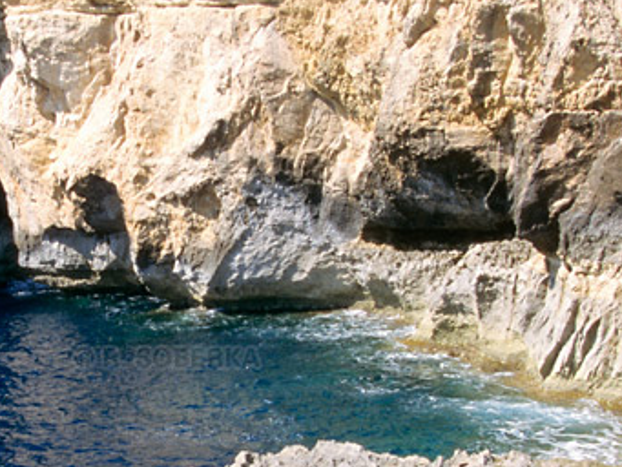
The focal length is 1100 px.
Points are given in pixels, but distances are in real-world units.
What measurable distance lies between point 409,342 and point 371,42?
9.86 metres

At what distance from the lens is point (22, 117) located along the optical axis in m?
42.0

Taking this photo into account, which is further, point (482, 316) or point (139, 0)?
point (139, 0)

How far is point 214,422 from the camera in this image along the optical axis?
26665 millimetres

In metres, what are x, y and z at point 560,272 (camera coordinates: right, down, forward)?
(6.70, 1.14, 31.17)

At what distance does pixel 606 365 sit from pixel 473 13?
10.8 meters

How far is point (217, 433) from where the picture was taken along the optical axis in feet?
84.7

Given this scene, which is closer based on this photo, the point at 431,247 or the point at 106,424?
the point at 106,424

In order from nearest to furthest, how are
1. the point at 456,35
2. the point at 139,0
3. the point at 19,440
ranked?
the point at 19,440
the point at 456,35
the point at 139,0

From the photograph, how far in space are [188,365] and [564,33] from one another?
1353cm

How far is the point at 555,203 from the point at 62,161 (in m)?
18.8

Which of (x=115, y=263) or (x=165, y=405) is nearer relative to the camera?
(x=165, y=405)

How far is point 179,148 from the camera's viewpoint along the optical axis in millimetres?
38866

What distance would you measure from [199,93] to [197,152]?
2.13 metres

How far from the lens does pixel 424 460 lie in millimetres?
20185

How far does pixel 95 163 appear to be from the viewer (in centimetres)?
3995

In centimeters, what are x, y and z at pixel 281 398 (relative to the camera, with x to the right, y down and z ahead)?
(-77, 428, 2843)

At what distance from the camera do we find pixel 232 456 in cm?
2411

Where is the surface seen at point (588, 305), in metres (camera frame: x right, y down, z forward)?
(7.06, 1.93, 29.58)

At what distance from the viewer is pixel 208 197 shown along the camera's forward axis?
38492mm

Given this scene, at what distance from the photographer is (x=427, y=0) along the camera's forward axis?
34337mm

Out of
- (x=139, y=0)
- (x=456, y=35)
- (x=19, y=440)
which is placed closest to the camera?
(x=19, y=440)

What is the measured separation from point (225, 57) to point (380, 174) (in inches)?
284
